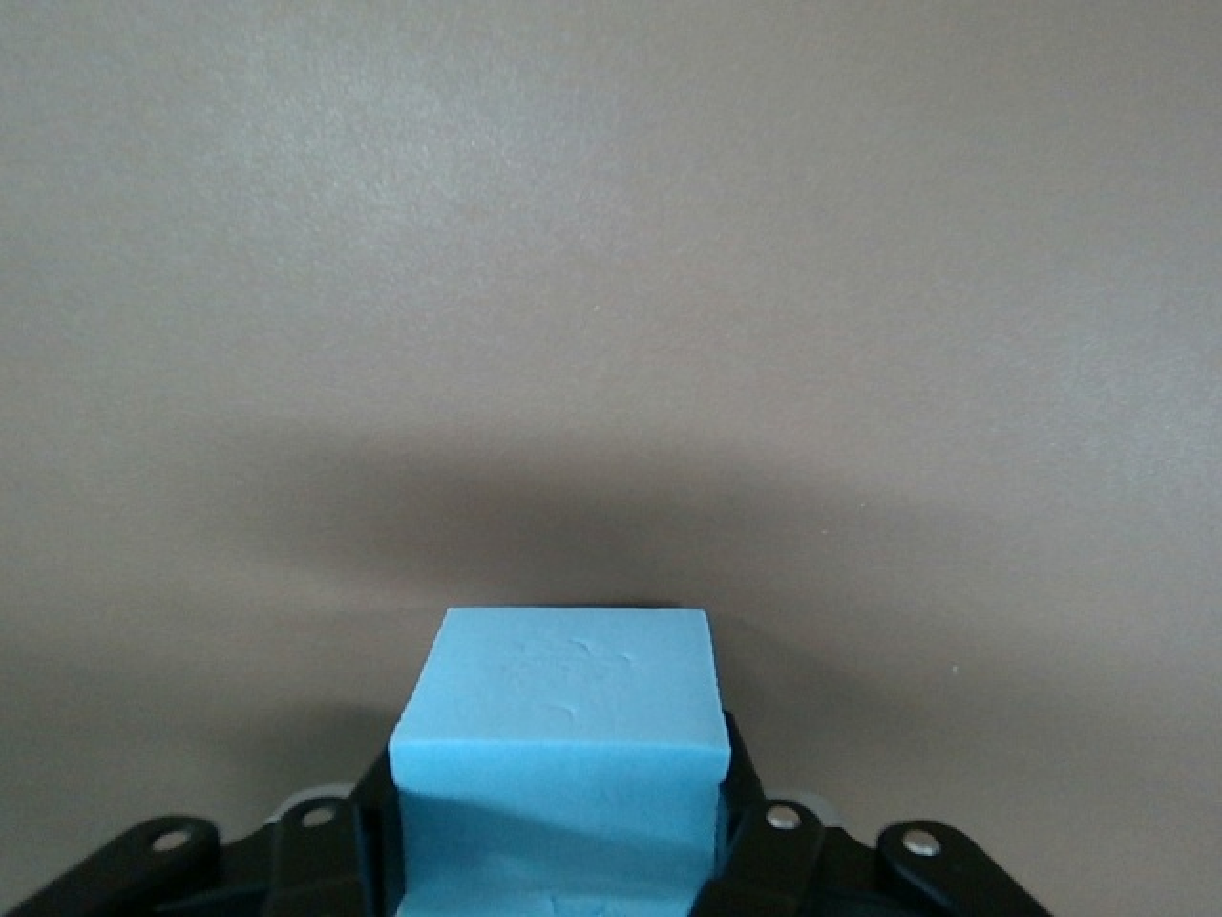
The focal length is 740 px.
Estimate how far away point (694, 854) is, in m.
0.130
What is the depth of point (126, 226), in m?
0.147
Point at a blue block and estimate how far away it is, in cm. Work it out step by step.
Location: (562, 746)
Endpoints: (392, 762), (728, 762)
Size in pixels = 728 − 392 = 336 px
Actual size ≈ 5.7 cm
Distance = focal length × actual size / size in pixels = 740 × 5.7 / 336 = 12.6 cm
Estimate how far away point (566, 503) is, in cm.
16.9
